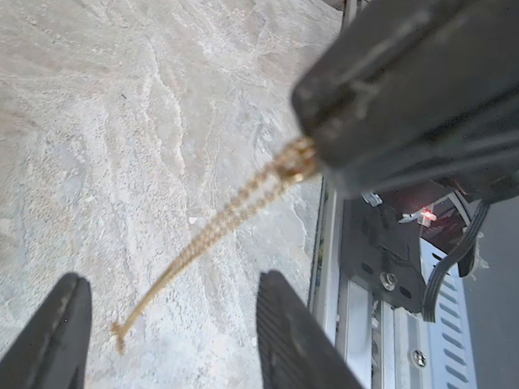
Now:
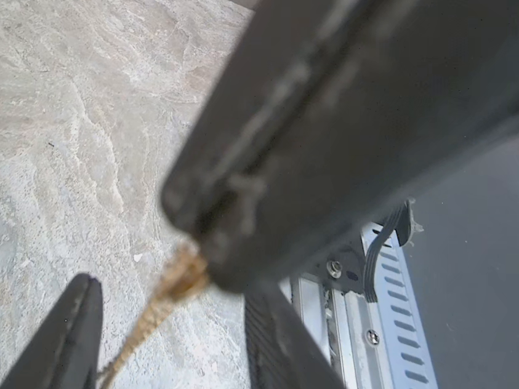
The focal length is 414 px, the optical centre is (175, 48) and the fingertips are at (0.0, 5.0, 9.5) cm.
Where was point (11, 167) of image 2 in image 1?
[86, 109]
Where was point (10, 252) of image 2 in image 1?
[77, 185]
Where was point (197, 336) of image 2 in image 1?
[241, 308]
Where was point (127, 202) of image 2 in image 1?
[188, 166]
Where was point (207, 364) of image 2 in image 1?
[247, 336]
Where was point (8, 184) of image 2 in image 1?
[81, 124]
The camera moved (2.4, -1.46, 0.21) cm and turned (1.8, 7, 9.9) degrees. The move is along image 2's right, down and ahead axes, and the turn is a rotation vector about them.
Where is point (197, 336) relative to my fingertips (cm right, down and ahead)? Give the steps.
Match in image 1: (241, 308)
Lens distortion: small, but non-square pixels can throw off triangulation
Depth by eye ≈ 28.3 cm
Right of the camera ≈ 1.6 cm
Down from the camera ≈ 18.4 cm
From the fingertips = (right, down, depth) - fingertips = (1.6, 18.4, 28.3) - (0.0, 5.0, 9.5) = (1.6, 13.4, 18.8) cm
Would the fingertips close on that exact spot? no
